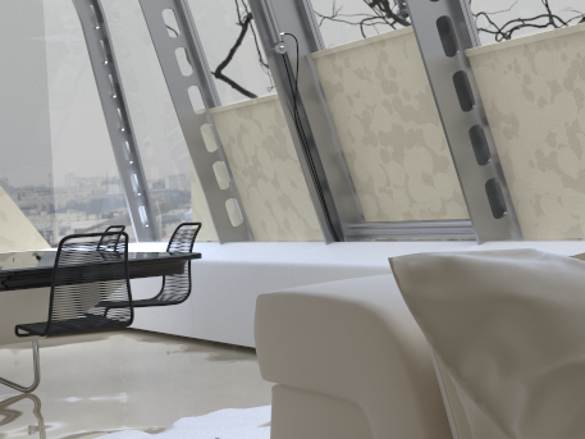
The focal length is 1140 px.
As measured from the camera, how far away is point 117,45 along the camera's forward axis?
9669 mm

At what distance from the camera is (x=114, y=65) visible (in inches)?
387

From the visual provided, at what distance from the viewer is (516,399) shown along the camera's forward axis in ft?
4.72

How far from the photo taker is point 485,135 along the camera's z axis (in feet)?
19.4

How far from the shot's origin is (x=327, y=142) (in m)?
7.13

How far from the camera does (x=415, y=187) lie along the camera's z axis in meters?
6.62

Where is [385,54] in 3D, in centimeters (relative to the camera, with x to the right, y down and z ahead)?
(53, -94, 639)

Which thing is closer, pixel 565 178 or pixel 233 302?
pixel 565 178

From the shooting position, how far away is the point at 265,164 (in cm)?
806

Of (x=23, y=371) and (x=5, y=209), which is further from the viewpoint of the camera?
(x=5, y=209)

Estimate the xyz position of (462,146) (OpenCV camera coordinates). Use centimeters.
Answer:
(88, -38, 582)

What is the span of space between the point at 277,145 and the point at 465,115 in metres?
2.22

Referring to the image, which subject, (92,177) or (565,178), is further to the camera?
(92,177)

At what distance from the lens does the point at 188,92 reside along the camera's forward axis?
8840 mm

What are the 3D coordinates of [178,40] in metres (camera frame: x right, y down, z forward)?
(-0.84, -1.32, 8.41)

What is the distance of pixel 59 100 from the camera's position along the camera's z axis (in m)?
9.87

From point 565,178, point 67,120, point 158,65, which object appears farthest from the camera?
point 67,120

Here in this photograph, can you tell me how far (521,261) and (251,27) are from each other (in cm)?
634

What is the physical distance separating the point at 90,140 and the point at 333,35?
3.75m

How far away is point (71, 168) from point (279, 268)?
3.46 meters

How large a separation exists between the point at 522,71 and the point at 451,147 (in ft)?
1.85

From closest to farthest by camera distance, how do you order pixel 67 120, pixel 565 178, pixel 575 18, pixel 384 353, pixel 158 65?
1. pixel 384 353
2. pixel 575 18
3. pixel 565 178
4. pixel 158 65
5. pixel 67 120

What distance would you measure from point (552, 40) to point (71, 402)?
3186 millimetres
